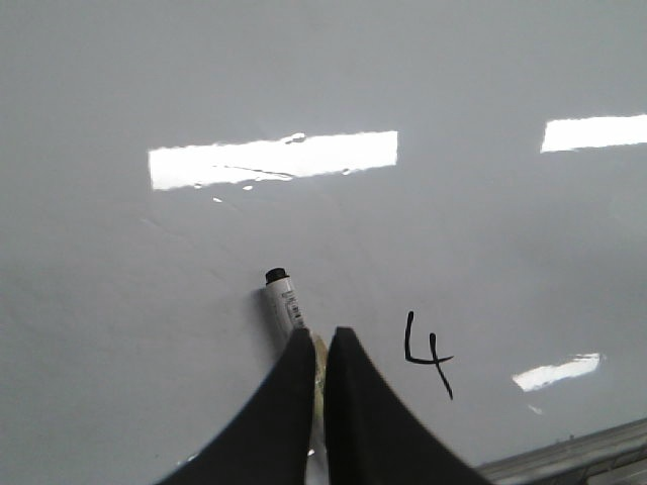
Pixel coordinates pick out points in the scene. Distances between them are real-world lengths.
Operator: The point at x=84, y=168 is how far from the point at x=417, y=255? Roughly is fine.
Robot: 9 in
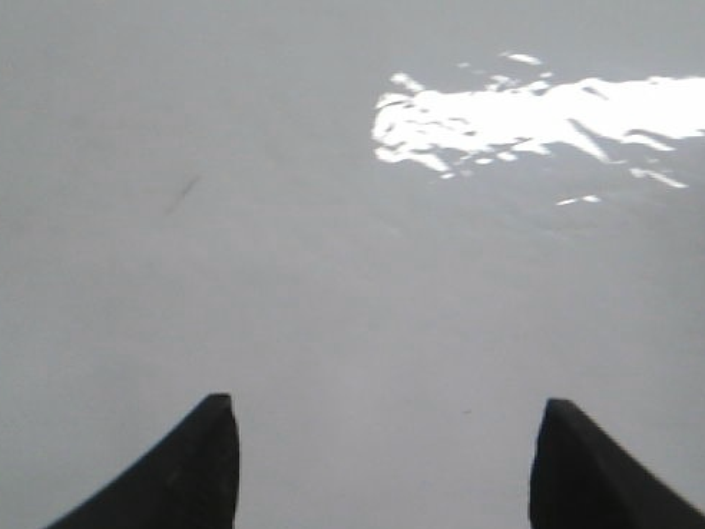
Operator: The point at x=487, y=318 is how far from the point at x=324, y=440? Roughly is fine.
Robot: 3 in
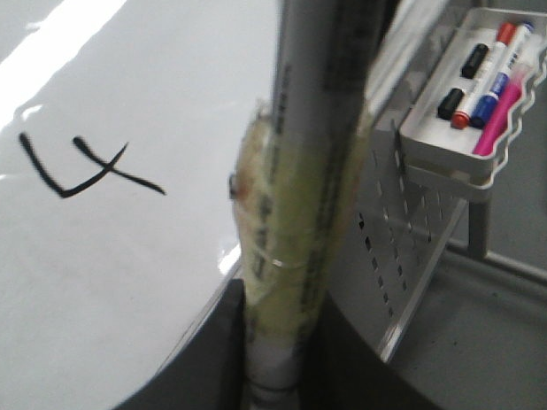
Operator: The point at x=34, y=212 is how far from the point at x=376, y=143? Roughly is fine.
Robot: 11 in
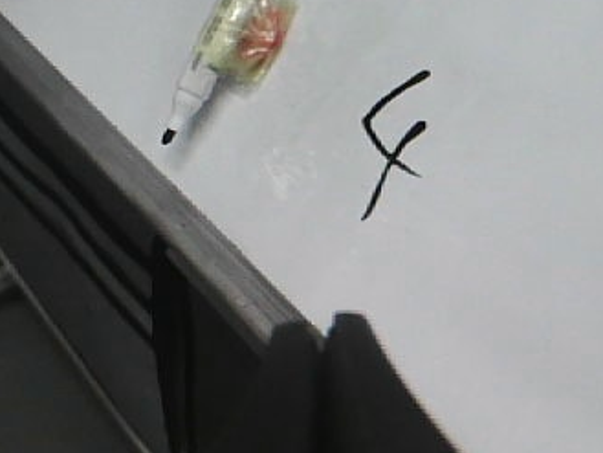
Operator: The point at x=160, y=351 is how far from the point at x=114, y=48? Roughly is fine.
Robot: 9 in
